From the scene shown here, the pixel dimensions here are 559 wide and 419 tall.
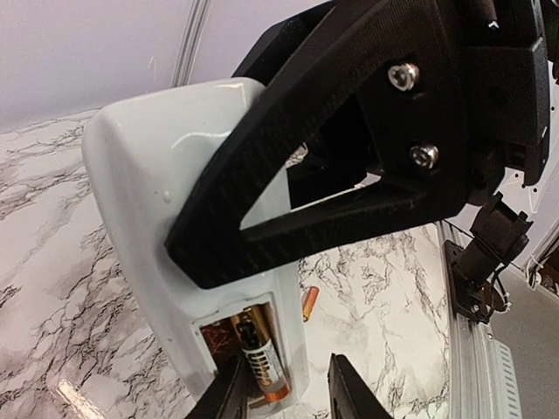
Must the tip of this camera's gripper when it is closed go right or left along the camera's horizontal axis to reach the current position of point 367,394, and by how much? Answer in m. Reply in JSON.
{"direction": "right", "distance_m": 0.020}

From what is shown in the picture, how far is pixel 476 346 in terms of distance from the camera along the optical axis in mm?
300

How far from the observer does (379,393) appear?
217mm

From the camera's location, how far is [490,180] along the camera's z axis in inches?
2.77

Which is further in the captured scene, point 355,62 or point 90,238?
point 90,238

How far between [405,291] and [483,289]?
17.8 cm

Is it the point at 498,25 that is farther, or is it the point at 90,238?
the point at 90,238

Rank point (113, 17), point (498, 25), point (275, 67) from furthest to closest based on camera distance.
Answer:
point (113, 17) > point (275, 67) > point (498, 25)

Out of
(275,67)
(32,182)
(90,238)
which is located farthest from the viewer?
(32,182)

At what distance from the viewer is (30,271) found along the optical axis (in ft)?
0.612

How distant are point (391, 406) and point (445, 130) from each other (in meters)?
0.242

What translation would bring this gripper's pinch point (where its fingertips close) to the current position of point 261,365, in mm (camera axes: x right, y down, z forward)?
(-9, -4, -5)

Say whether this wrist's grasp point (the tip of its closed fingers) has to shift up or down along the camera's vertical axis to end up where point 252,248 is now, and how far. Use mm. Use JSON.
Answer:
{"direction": "up", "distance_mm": 46}

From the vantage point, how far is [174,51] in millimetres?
638

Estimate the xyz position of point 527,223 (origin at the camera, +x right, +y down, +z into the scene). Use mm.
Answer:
(327, 10, 306)

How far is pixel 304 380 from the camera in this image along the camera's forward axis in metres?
0.107

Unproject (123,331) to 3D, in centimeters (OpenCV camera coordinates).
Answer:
(-12.3, 8.8, 19.0)

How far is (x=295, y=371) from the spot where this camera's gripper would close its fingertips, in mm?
9

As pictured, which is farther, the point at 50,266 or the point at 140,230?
the point at 50,266

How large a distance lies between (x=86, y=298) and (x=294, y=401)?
0.620 feet

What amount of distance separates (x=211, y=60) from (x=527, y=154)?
76.3 centimetres

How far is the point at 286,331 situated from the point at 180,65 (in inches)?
30.92

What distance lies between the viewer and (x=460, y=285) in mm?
383

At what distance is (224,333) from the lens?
8.3cm

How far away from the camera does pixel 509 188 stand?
1.066 feet

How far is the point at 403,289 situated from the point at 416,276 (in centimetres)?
5.0

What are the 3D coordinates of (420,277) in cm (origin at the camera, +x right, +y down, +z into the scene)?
(19.4, 8.8, 38.7)
